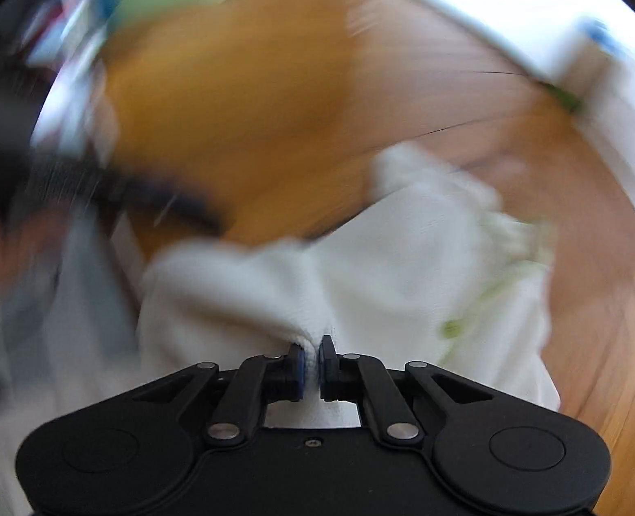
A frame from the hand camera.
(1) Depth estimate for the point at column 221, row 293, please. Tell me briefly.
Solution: That's 140mm.
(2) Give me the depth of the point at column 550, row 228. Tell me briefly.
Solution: Looks like 292mm.
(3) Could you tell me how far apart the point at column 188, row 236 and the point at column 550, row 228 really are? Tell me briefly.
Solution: Just about 396mm.
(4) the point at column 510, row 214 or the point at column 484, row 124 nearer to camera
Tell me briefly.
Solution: The point at column 510, row 214 is closer to the camera.
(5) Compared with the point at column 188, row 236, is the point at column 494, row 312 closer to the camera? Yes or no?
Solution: Yes.
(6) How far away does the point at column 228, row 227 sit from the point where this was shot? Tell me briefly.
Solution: Approximately 226mm.
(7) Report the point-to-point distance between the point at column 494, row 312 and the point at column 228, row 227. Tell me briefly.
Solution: Just about 209mm.
